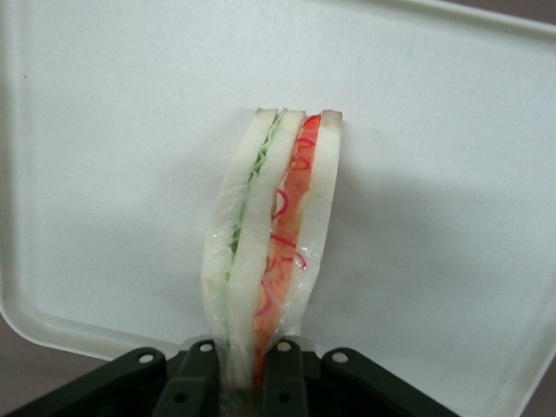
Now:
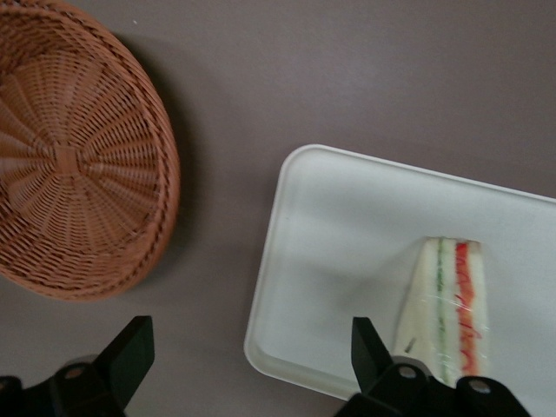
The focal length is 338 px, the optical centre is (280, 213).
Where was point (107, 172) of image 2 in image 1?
out of view
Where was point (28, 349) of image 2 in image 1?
out of view
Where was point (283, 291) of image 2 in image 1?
[48, 210]
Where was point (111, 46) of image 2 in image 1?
out of view
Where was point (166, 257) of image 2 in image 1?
out of view
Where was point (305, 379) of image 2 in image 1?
[107, 348]
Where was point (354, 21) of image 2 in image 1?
out of view
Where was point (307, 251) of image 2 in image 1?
[70, 138]
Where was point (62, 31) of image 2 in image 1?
out of view
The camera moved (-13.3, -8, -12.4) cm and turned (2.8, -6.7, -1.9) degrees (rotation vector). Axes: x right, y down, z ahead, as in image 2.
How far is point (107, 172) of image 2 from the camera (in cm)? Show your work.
Same point in image 1: out of view, so can't triangulate
Depth by eye ~ 35.8 cm
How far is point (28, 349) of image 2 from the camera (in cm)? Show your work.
Same point in image 1: out of view, so can't triangulate
Depth by eye ~ 46.9 cm
